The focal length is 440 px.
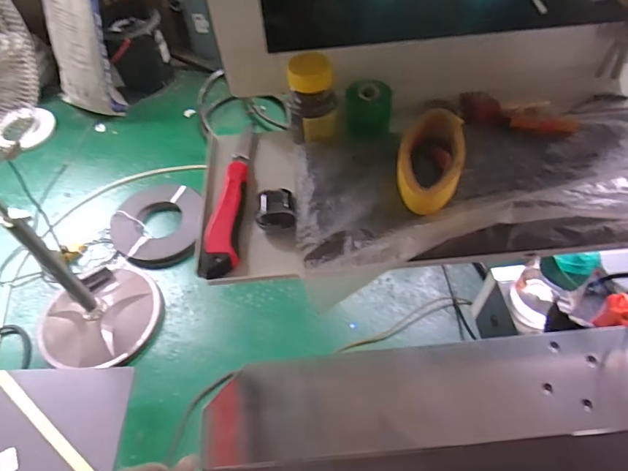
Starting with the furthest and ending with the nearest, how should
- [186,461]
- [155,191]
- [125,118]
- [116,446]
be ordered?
[125,118], [155,191], [116,446], [186,461]

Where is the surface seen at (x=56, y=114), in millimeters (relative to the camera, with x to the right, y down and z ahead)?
(-1364, -640, 2325)

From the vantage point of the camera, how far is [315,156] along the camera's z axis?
0.477 m

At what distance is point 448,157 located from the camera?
435 mm

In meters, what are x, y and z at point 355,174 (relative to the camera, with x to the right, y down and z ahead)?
(0.045, -0.065, 0.468)

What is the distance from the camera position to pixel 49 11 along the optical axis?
6.869 ft

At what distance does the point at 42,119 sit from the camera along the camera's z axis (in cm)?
221.1

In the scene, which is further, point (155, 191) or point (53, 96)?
point (53, 96)

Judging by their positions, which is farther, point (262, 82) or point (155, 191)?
point (155, 191)

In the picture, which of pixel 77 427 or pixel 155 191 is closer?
pixel 77 427

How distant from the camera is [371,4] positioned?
0.462 metres

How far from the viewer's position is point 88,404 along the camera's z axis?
128.3cm

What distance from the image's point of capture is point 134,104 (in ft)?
7.646

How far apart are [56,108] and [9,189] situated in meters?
0.736

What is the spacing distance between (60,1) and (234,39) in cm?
204.3

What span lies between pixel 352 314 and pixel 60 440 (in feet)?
3.139

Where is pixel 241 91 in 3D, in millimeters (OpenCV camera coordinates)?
(-89, -176, 536)

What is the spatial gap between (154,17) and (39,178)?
0.949 metres

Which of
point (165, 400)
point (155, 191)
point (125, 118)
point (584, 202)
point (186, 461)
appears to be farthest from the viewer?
point (125, 118)

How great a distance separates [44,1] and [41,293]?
1.424 metres

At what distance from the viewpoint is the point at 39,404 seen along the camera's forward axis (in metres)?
1.267

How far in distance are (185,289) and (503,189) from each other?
142.2cm

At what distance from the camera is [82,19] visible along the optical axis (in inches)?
78.71
